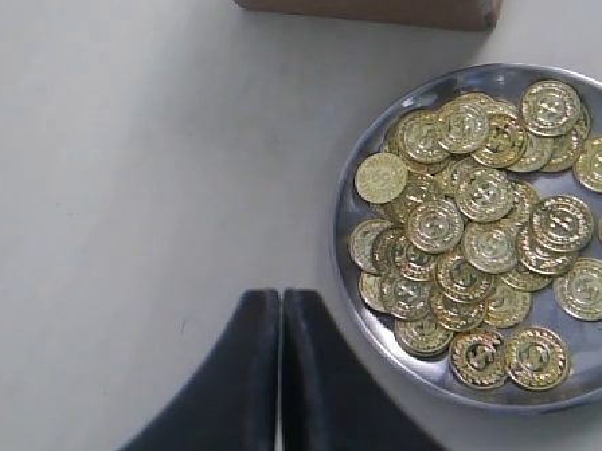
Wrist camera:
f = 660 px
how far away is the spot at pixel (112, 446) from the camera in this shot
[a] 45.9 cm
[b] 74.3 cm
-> a
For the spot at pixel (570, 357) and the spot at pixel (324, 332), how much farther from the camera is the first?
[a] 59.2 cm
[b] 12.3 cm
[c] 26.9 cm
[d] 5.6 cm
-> c
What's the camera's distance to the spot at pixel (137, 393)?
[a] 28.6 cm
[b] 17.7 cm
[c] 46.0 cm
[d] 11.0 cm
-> c
